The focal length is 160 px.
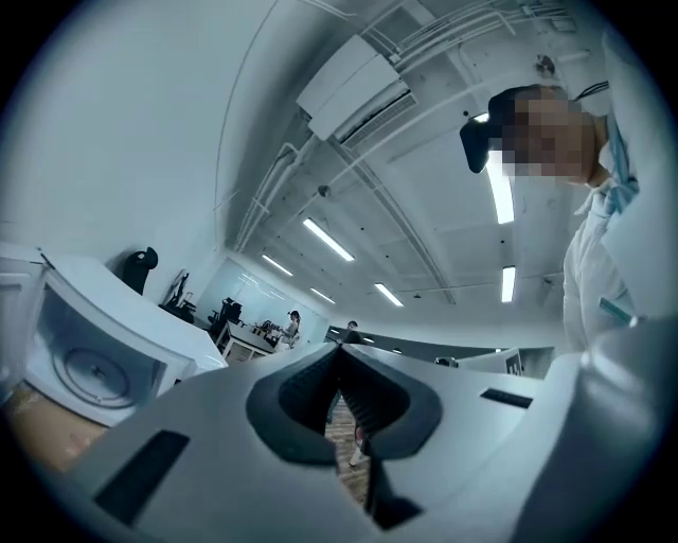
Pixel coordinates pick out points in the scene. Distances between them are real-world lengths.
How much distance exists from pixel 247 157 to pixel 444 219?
9.796 ft

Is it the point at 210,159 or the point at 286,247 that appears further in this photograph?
the point at 286,247

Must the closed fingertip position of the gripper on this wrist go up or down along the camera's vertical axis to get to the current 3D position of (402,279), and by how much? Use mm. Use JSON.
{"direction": "down", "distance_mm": 244}

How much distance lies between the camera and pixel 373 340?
4746 mm

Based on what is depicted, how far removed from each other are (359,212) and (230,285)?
4.109 meters

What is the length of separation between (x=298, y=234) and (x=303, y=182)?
62.64 inches

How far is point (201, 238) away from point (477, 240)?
457.4 centimetres

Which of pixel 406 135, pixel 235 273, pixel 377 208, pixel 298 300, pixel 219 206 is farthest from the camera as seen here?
pixel 298 300

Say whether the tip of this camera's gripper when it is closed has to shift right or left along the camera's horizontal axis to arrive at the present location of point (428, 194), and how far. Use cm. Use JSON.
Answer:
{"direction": "right", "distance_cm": 129.4}

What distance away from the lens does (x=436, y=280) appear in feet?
10.717

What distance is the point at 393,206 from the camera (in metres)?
2.249

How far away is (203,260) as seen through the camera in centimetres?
293.2

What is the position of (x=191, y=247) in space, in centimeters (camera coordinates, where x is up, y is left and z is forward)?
(31.0, 224.9, 193.1)

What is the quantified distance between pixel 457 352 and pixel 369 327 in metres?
2.661

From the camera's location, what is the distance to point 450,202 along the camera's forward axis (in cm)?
196.4

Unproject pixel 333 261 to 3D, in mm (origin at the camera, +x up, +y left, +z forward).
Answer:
(189, 157, 4600)

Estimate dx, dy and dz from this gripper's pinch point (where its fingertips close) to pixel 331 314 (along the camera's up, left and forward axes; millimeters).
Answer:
(-1542, 268, 5255)

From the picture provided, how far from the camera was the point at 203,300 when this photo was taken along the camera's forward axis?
3.600 m

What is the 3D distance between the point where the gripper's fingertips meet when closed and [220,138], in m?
1.735

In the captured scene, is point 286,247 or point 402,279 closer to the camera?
point 402,279

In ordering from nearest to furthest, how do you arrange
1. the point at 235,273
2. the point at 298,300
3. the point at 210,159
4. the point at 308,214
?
the point at 210,159, the point at 308,214, the point at 235,273, the point at 298,300

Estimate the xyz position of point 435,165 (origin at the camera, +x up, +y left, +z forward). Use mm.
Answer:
(1320, -1258, 1682)

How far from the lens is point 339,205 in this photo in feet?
9.755

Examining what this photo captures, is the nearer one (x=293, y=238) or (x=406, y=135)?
(x=406, y=135)

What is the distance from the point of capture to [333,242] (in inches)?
110.92

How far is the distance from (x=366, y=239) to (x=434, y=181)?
1.805 m

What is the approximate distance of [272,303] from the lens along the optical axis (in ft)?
15.868
